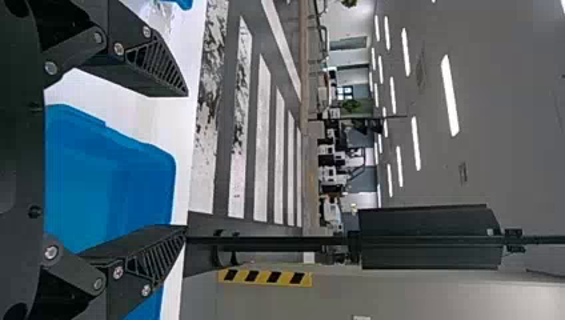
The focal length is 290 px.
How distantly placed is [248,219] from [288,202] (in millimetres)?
2035

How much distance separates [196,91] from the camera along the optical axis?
754mm

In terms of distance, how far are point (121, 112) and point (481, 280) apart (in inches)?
100.48

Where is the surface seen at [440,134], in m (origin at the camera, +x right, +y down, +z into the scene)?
(2.479, -0.401, 4.636)

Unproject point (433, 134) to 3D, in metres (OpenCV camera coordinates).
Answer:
(2.493, -0.421, 4.876)

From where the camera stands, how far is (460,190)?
3978 millimetres

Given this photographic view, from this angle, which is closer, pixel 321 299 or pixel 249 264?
pixel 321 299

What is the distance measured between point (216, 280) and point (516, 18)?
147.68 inches

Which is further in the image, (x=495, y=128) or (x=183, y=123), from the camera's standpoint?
(x=495, y=128)

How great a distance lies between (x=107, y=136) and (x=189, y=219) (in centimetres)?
181.2

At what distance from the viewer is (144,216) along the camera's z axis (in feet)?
1.573

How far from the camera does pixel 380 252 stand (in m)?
1.593

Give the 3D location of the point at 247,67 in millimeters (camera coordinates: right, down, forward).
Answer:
(-469, -1095, 3456)

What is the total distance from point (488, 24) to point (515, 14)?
1.500 ft

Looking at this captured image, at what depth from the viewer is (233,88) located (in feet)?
9.879

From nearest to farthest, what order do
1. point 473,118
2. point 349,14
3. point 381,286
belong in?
point 381,286 < point 473,118 < point 349,14

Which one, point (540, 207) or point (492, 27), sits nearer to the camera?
point (540, 207)

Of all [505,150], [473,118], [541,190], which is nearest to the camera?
[541,190]

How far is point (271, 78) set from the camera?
14.984 ft

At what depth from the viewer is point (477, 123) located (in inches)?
139.52

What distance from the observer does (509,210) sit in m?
2.935

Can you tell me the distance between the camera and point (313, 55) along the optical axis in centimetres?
770.4

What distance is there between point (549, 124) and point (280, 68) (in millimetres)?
3886
